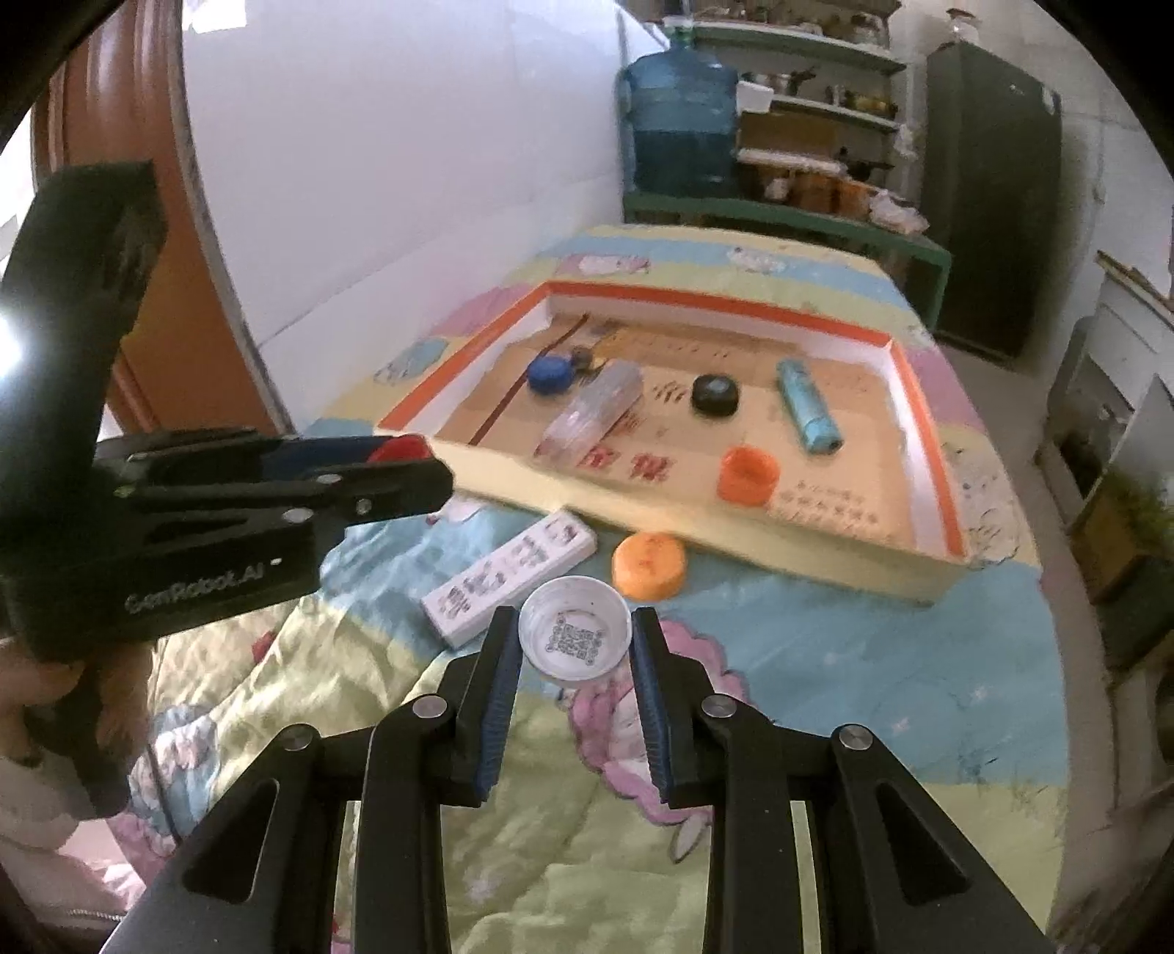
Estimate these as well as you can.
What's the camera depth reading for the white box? 182 millimeters
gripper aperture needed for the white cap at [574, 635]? 31 millimeters
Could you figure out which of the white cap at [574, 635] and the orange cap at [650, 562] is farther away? the orange cap
